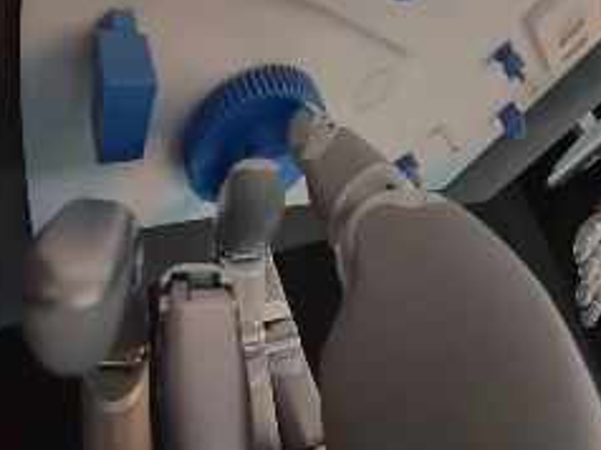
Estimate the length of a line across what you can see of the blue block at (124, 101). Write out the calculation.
Real span ≈ 3.2 cm
Edges: (124, 11), (124, 160)
Span in pixels = 160 - 11 = 149 px
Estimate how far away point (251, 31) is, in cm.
10.2
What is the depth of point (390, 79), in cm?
16.5
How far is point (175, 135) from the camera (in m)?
0.122
